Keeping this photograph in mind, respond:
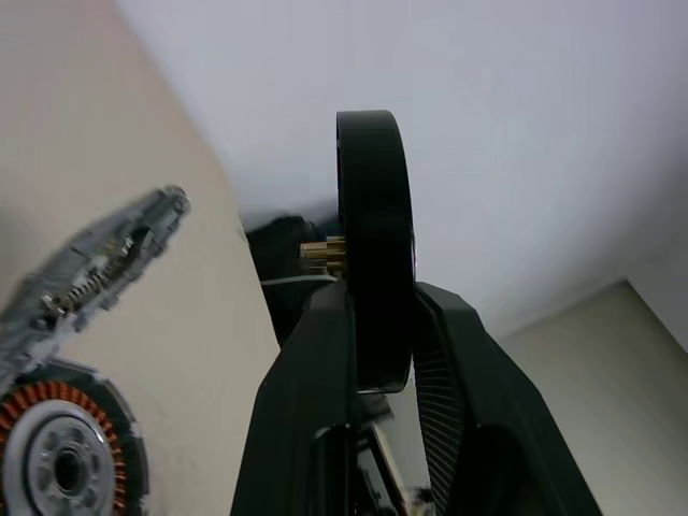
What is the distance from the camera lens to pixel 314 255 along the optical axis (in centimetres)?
10.7

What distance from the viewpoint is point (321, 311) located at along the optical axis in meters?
0.083

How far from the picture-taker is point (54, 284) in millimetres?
135

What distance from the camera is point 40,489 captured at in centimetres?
14.9

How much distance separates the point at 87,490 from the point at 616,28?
1.080 meters

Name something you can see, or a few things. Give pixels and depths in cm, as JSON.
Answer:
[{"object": "rotor", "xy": [374, 246], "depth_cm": 9.0}]

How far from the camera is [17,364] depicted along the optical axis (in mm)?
148

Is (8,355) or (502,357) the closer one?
(502,357)

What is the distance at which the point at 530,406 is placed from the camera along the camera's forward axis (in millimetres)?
64

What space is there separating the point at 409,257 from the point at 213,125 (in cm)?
82.0

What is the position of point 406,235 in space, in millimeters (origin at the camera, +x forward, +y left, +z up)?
(91, -14, 5)

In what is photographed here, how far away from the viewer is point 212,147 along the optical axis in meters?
0.853

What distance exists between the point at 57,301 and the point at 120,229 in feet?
0.113

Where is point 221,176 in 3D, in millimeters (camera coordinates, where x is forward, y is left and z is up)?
(864, 248, 171)

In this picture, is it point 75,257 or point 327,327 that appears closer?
point 327,327

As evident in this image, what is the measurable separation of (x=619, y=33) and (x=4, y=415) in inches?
43.10

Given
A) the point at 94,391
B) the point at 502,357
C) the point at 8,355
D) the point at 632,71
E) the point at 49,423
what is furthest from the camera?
the point at 632,71

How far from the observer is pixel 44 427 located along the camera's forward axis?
162 mm
